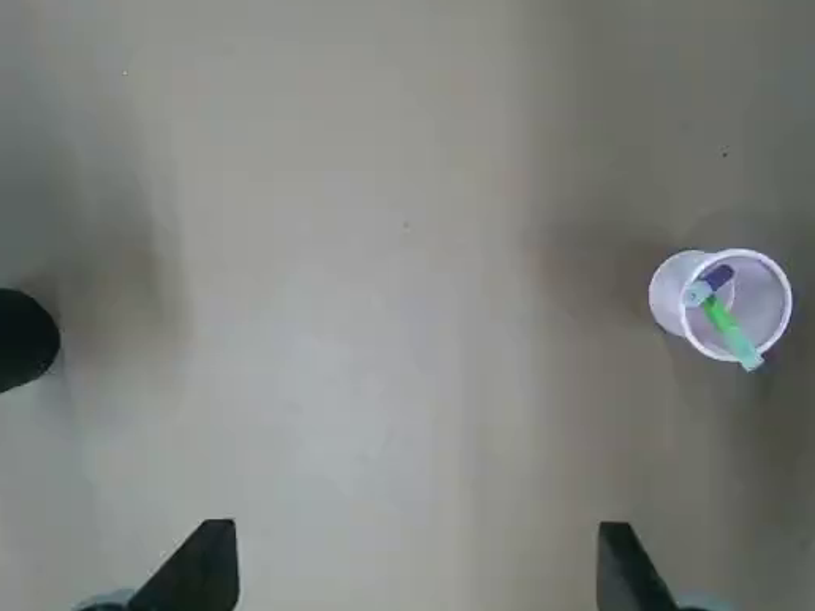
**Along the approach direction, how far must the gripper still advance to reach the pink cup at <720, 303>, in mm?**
374mm

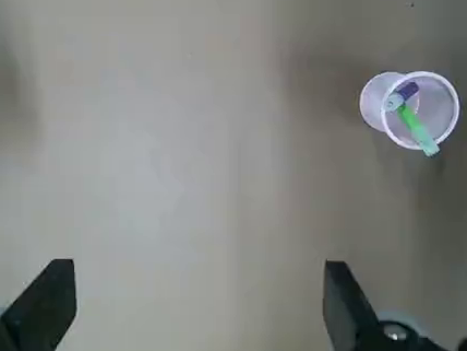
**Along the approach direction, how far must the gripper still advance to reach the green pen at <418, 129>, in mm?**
342mm

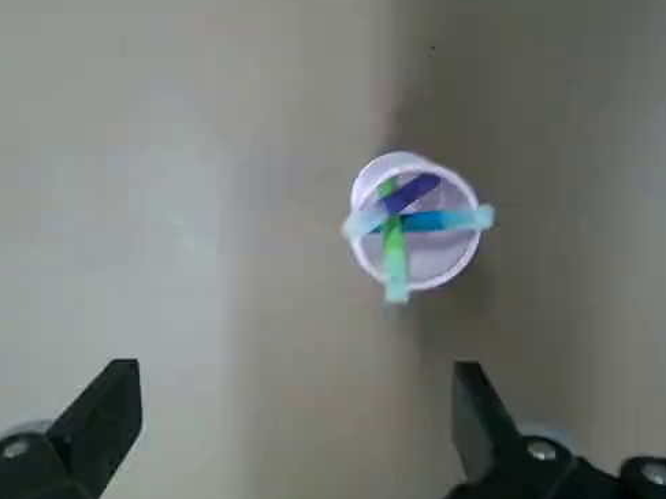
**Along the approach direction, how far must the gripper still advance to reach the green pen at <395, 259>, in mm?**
220mm

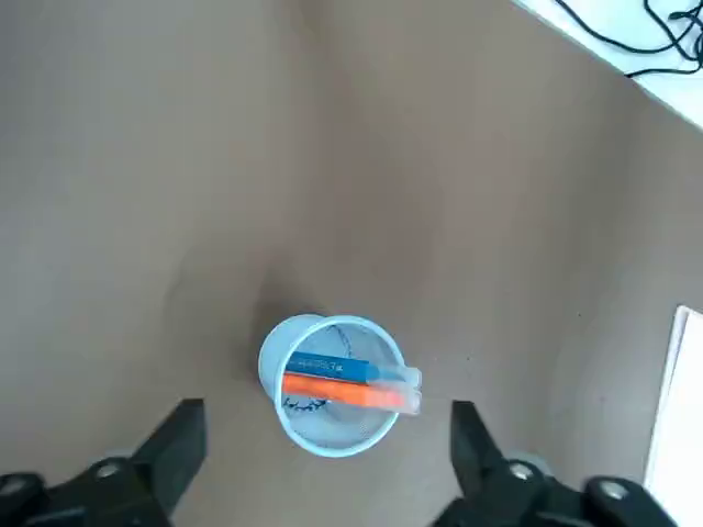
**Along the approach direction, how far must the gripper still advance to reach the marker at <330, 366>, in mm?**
133mm

